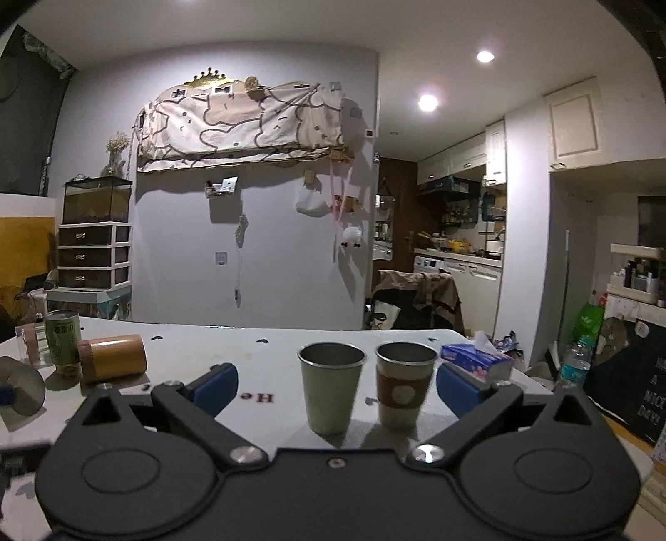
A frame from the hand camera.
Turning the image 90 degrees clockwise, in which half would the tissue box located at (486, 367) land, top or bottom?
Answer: bottom
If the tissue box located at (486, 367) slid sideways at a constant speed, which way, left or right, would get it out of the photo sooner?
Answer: right
